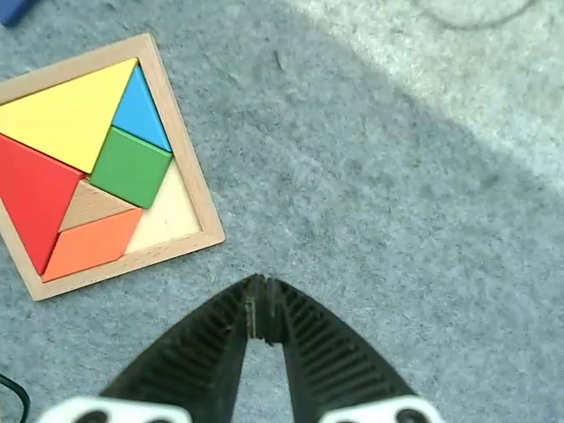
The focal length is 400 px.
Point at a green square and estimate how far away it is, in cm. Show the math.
Position in the image: (129, 169)
Edge pixels: (117, 196), (142, 141)
Apparent span = sqrt((142 - 117)**2 + (196 - 141)**2) = 60 px
True span ~ 3.4 cm
Distance from the camera = focal length * true span / apparent span = 400 * 3.4 / 60 = 22.7 cm
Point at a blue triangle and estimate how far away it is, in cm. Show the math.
Position in the image: (136, 118)
Edge pixels: (112, 124), (155, 108)
Apparent span = sqrt((155 - 112)**2 + (124 - 108)**2) = 46 px
True span ~ 2.5 cm
Distance from the camera = focal length * true span / apparent span = 400 * 2.5 / 46 = 21.7 cm
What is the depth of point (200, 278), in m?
0.247
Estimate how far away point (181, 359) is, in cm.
8.8
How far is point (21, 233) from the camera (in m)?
0.228
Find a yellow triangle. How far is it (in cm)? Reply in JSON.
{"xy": [63, 121], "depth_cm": 21.5}
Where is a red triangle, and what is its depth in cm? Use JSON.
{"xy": [38, 184], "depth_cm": 22.2}
